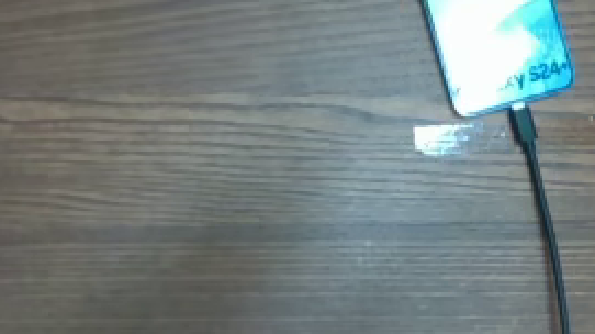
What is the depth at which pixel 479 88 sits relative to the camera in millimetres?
405

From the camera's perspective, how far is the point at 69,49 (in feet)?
1.36

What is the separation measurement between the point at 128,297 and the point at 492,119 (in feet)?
0.75

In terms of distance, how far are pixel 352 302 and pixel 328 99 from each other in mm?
116

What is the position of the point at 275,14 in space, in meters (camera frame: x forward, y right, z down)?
(0.416, -0.011, -0.086)

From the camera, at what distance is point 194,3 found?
0.42 metres

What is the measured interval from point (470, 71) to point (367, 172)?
83 mm

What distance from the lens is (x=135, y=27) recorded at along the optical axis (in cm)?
41.6

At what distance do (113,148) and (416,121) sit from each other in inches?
6.66

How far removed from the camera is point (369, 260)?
405 millimetres

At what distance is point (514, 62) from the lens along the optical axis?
40.5 centimetres

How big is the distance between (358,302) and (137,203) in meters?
0.13

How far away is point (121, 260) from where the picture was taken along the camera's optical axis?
40.6cm

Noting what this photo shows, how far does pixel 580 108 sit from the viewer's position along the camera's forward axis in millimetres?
411

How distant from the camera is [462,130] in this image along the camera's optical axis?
41.0cm

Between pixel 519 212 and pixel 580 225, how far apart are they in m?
0.04

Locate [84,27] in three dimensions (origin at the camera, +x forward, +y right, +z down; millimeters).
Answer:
(416, -114, -76)

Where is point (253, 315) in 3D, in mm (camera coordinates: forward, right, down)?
(403, -23, 83)
